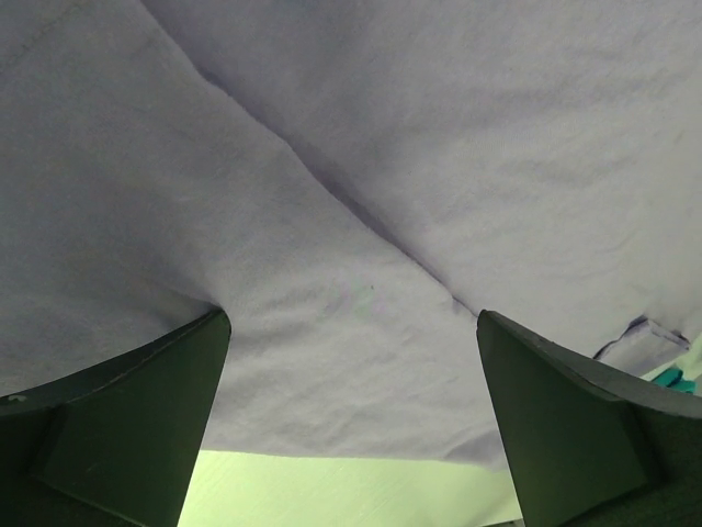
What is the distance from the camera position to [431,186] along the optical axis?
0.470 feet

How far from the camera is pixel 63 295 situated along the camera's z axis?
11.4cm

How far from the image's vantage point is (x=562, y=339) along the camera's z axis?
270mm

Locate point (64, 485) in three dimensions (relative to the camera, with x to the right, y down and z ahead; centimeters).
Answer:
(-4.6, 3.4, 6.8)

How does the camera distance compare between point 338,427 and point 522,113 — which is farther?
point 338,427

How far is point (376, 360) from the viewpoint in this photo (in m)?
0.20

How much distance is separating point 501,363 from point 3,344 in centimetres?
13.8

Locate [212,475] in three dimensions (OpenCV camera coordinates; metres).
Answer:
(-0.068, 0.098, 0.204)

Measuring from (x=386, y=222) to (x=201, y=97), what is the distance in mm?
70

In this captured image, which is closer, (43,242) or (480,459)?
(43,242)

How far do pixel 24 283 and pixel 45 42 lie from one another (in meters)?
0.06

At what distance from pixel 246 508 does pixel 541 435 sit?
0.658 feet

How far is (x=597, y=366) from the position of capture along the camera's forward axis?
0.308ft

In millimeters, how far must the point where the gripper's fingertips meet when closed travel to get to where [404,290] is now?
33

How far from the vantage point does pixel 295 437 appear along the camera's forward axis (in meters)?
0.21

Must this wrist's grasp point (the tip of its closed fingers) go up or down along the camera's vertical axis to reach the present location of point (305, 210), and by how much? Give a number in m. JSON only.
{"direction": "up", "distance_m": 0.035}

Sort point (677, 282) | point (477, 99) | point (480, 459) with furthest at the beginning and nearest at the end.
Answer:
point (480, 459) → point (677, 282) → point (477, 99)

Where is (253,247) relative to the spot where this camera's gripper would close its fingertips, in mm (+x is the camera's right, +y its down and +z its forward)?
(-28, -24, -20)

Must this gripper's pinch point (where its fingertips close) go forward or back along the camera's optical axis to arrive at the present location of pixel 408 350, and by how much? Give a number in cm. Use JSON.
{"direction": "forward", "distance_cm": 5.2}

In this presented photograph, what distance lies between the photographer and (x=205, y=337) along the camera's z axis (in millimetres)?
130

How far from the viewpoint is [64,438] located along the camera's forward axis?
68mm

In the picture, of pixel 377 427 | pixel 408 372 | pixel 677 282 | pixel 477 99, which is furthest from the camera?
pixel 677 282

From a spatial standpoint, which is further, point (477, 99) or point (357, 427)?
point (357, 427)

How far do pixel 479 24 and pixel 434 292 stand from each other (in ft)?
0.33

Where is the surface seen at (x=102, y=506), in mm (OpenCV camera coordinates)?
(-46, 43, 78)

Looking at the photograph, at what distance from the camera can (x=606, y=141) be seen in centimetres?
16.6

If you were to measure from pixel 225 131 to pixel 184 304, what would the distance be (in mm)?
56
